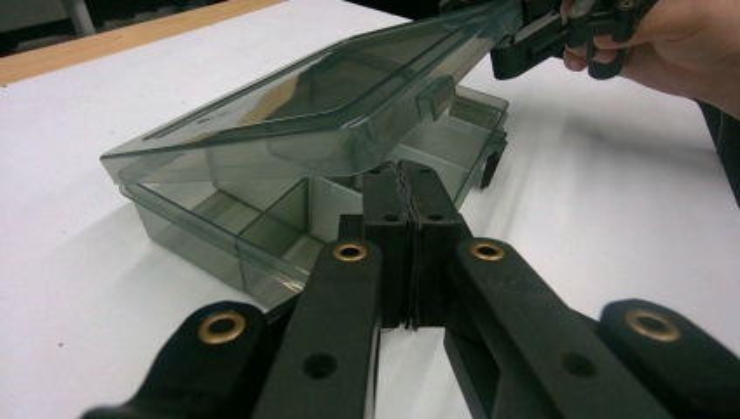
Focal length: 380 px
Of the spot at (278, 285) and the spot at (500, 151), the one nearer the lens is the spot at (278, 285).
The depth at the spot at (657, 280) is 21.0 cm.
Out of the spot at (554, 20) and the spot at (341, 295), closest to the camera is the spot at (341, 295).
Between the spot at (657, 280) and the spot at (554, 20), the distance is 15.6 cm.
The distance separating the spot at (278, 285) and the spot at (159, 180) is roughly 6.3 cm.
